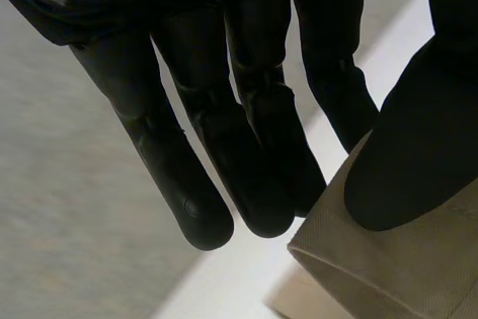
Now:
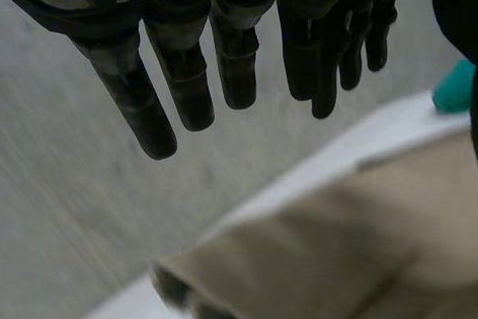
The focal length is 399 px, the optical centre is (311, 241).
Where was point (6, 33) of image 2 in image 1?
out of view
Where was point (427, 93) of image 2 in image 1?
out of view
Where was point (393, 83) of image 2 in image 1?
out of view
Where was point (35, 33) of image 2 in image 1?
out of view
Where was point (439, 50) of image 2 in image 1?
out of view
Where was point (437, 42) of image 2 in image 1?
out of view
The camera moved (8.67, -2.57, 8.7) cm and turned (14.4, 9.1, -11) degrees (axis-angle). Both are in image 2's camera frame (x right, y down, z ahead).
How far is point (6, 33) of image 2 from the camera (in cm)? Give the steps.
Same point in image 1: out of view, so can't triangulate
Depth ≈ 49.4 cm
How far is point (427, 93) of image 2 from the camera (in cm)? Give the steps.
Same point in image 1: out of view, so can't triangulate
Depth ≈ 74.3 cm
